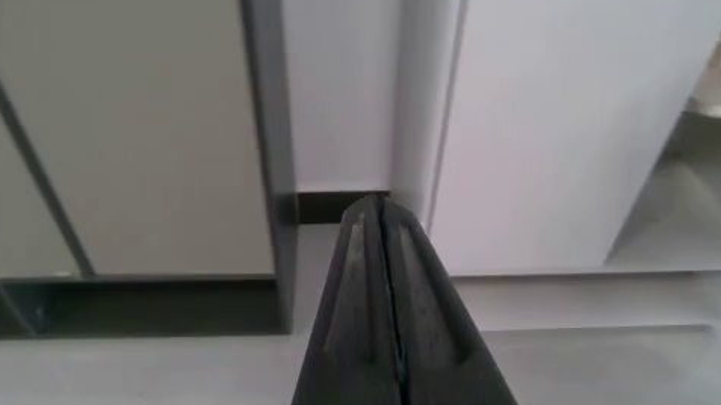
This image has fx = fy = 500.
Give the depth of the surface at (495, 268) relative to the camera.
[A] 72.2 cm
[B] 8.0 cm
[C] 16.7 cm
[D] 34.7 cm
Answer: [A]
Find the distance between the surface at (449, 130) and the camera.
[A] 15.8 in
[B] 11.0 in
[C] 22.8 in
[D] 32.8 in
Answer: [C]
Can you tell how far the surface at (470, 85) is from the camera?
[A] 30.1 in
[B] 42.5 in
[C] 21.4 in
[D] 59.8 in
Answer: [C]
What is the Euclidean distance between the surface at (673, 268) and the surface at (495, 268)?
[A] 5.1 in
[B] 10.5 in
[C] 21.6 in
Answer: [B]
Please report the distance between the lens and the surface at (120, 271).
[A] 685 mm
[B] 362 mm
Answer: [A]
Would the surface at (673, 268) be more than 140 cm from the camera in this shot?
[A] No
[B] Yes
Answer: [A]
